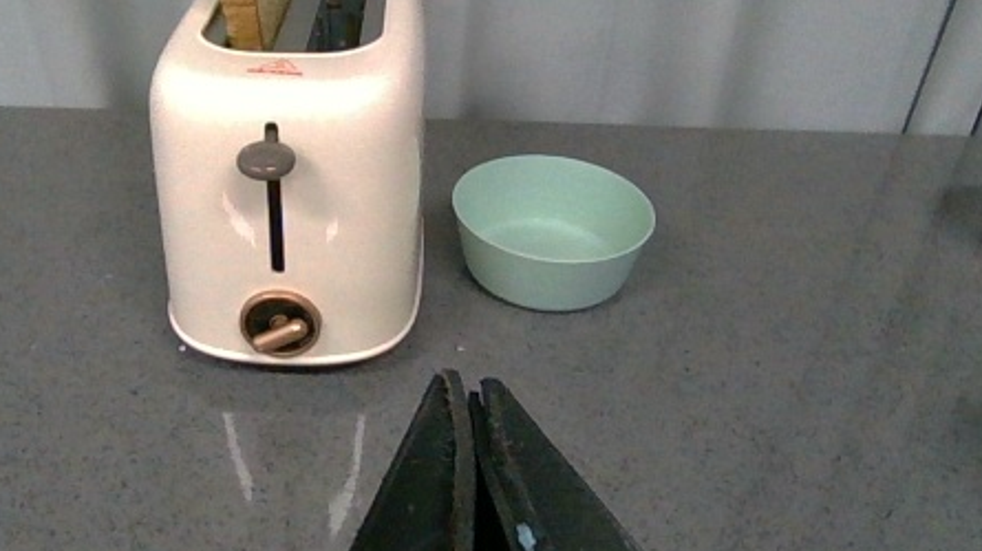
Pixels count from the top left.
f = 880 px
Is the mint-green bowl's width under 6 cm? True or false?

False.

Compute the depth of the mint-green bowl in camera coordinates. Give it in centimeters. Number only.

58

